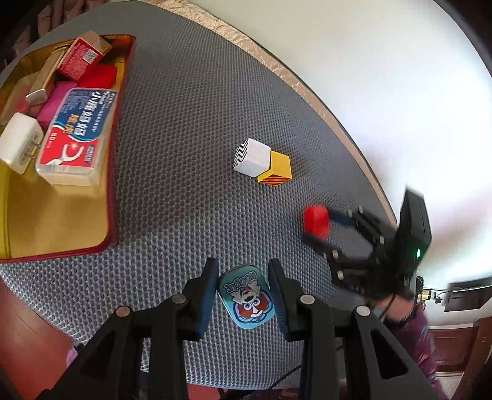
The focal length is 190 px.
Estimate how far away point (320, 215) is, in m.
0.224
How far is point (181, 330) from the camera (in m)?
0.063
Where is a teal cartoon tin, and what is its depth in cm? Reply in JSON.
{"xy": [246, 297], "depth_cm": 10.9}
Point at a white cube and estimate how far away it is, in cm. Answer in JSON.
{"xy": [252, 157], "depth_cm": 18.8}
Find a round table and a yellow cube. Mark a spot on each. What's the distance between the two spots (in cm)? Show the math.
Round table: pixel (191, 102), depth ≈ 19.8 cm
Yellow cube: pixel (276, 169), depth ≈ 20.2 cm
Difference across the image ≈ 13.3 cm
Depth difference = 20.2 - 19.8 = 0.4 cm
Distance = √(difference across the image² + depth difference²) = √(13.3² + 0.4²) = 13.3 cm
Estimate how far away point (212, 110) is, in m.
0.209
